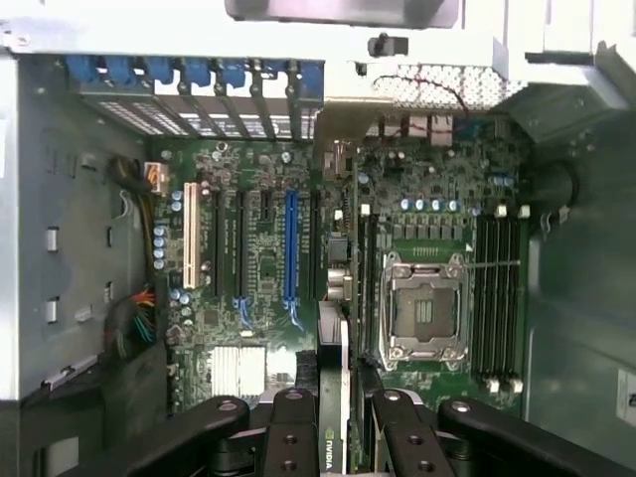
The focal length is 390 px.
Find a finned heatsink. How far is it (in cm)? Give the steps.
Pixel: (239, 369)
Opposite edges: (211, 371), (264, 371)
Apparent span = 264 - 211 = 53 px
True span ≈ 4.5 cm
Distance from the camera = focal length · true span / apparent span = 390 · 4.5 / 53 = 33.1 cm
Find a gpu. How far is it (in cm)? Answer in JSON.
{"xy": [333, 348], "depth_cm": 13.4}
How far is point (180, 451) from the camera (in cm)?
8.3
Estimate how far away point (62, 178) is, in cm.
21.7
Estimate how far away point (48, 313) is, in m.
0.21
